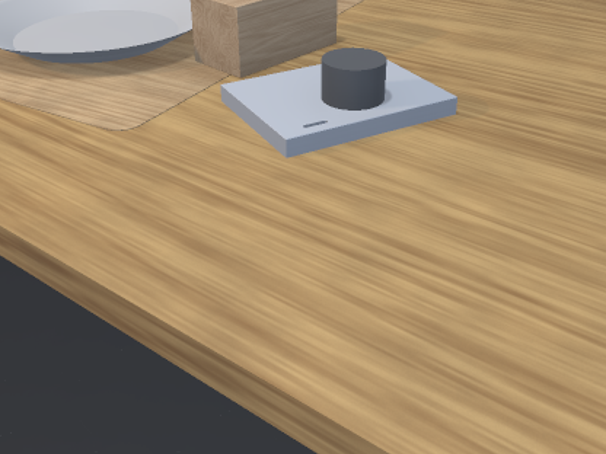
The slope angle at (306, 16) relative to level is 90°.
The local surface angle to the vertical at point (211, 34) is 0°.
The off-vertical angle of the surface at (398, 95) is 90°.
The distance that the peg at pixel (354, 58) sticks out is 3 centimeters.
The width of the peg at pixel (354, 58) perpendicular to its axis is 5 centimeters.
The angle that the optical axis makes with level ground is 33°.
